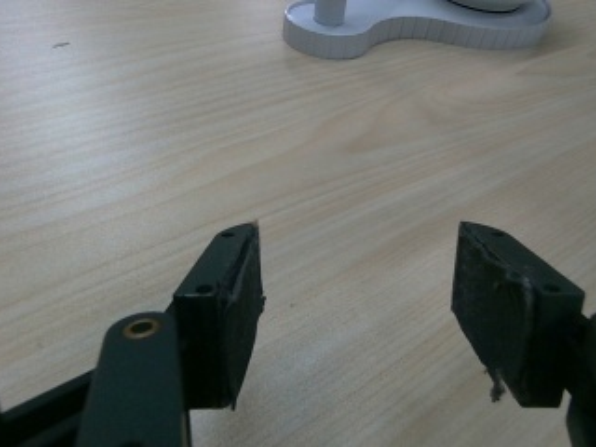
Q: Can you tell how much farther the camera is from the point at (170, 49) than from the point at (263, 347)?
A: 115 millimetres
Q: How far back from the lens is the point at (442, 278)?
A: 152 millimetres
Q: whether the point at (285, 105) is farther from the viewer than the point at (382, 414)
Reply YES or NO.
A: YES
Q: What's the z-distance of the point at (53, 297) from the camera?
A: 134 millimetres
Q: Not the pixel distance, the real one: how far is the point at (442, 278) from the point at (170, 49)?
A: 202 millimetres
